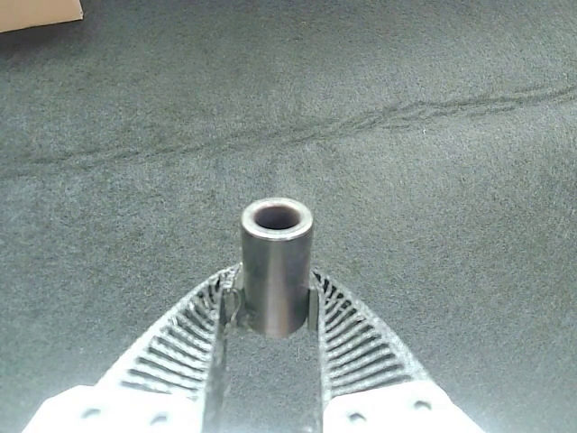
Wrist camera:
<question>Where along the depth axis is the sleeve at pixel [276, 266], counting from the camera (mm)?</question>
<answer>103 millimetres.</answer>
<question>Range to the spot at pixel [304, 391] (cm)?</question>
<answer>19.2 centimetres.</answer>
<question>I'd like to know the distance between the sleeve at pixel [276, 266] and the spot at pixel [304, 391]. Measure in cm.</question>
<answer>11.4 centimetres.</answer>
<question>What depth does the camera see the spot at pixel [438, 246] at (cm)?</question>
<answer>23.0 centimetres.</answer>
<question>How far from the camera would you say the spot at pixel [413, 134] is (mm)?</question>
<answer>263 millimetres.</answer>
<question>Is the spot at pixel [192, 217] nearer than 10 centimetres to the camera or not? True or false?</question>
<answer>False.</answer>
